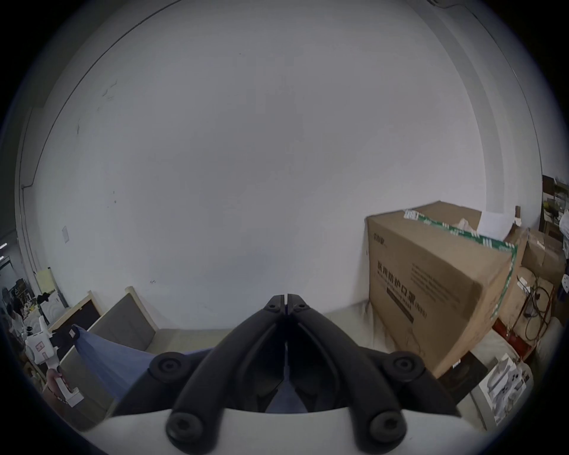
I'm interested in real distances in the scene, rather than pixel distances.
- Kindly provide the distance between the spot at pixel <236, 216> and the spot at pixel <215, 286>.
- 40.3 cm
- Find out if the spot at pixel <169, 137> is farther than 100 cm from the camera
Yes or no?
- no
- The spot at pixel <176, 141> and the spot at pixel <238, 179>: distance?
- 37.9 cm
- Tell me the distance from the viewpoint to the spot at pixel <302, 255>.
- 78.6 cm
- How far off is the spot at pixel <215, 286> from whoever took this picture?
- 81.5 cm
- Say whether the spot at pixel <271, 214> is located less than 31 cm from the camera that shot this. Yes or no?
- no
- If I'm looking through this camera, how far away is the spot at pixel <238, 179>?
- 68.8 cm
- Guess how far the spot at pixel <236, 216> is from the lens.
- 72.8 cm
